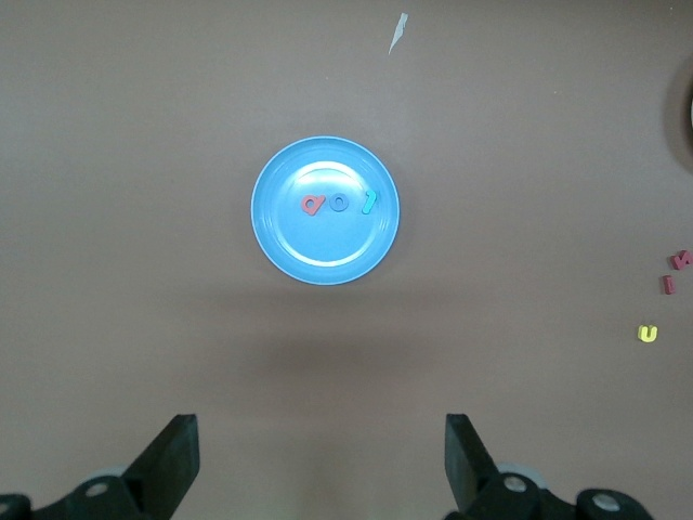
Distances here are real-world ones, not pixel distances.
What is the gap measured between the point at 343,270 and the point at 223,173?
0.691 ft

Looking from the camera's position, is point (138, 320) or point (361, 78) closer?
point (361, 78)

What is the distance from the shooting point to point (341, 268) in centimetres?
58.3

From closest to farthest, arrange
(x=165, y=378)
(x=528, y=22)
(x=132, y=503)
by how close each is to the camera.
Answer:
1. (x=132, y=503)
2. (x=528, y=22)
3. (x=165, y=378)

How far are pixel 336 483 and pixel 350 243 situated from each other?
37.6cm

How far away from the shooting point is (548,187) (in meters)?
0.586

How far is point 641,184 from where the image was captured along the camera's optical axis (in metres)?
0.588

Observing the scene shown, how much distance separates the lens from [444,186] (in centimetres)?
58.3

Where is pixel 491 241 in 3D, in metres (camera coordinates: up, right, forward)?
(0.034, 0.201, 0.596)

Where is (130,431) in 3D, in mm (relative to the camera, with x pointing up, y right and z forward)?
(-252, -331, 628)

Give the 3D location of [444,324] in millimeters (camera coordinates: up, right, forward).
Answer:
(-87, 138, 613)

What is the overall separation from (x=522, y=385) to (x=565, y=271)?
182 millimetres

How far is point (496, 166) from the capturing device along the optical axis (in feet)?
1.902

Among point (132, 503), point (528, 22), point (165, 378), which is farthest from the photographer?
point (165, 378)

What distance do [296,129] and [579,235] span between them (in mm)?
427

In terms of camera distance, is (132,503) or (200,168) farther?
(200,168)

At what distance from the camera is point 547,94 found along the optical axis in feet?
1.856

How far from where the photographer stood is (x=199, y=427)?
0.628 metres

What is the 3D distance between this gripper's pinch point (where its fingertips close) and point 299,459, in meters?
0.537

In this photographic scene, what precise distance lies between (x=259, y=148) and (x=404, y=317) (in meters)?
0.312

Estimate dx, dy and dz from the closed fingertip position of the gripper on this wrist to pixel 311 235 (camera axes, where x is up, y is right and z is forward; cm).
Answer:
(10.3, -4.3, 41.9)

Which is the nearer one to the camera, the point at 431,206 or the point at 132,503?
the point at 132,503

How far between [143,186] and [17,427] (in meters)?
0.413

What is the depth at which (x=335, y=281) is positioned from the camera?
1.892 ft

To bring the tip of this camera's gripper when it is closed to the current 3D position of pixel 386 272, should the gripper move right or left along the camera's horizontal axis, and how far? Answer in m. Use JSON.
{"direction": "right", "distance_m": 0.062}

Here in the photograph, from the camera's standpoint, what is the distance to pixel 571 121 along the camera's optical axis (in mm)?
572

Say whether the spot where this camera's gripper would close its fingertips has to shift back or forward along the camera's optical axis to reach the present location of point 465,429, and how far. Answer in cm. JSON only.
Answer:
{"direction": "back", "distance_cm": 3.1}
